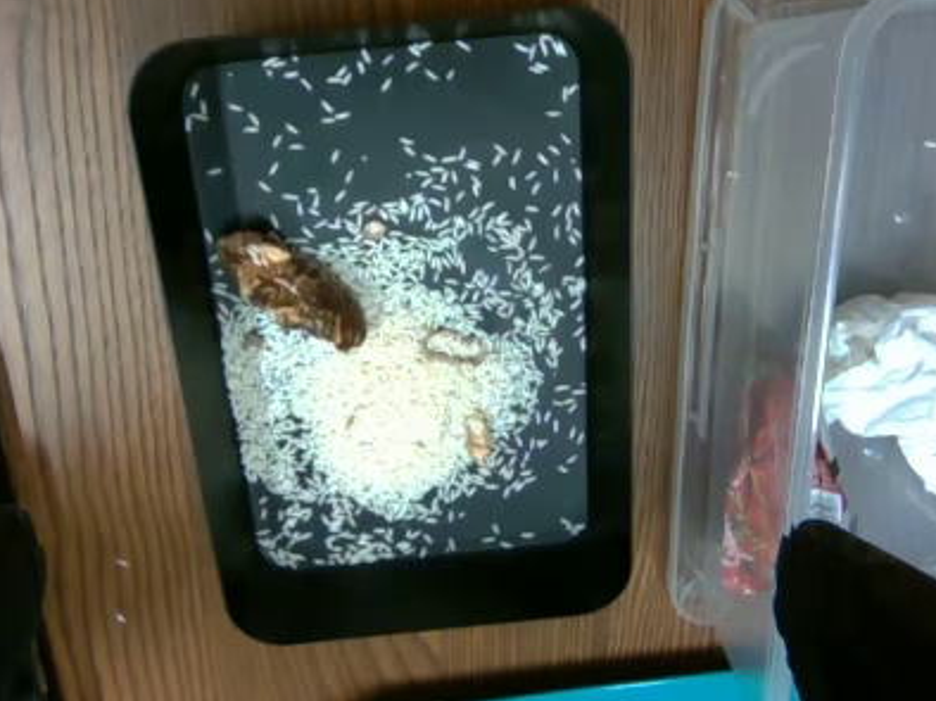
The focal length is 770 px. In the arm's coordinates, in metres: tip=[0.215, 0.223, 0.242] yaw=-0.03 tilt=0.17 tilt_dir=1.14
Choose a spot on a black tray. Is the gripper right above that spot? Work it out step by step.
Black tray: at (549, 576)
Spot straight below the gripper: (375, 186)
Gap right in the picture: about 0.088 m
Gap up in the picture: about -0.201 m
Picture right, in the arm's axes = (cos(yaw), sin(yaw)) = (cos(-0.03), sin(-0.03)) = (1.000, -0.030)
Picture up, in the arm's axes = (-sin(yaw), cos(yaw)) = (0.030, 1.000)
Move = gap right * picture right + gap up * picture up = 0.088 * (1.000, -0.030) + (-0.201) * (0.030, 1.000) = (0.082, -0.204) m
Target = tip + move = (0.215, 0.223) + (0.082, -0.204) = (0.297, 0.019) m
Distance to move = sqrt(0.082^2 + (-0.204)^2) = 0.220 m
Lined up (within 0.02 m)? 0.220 >= 0.02, so no
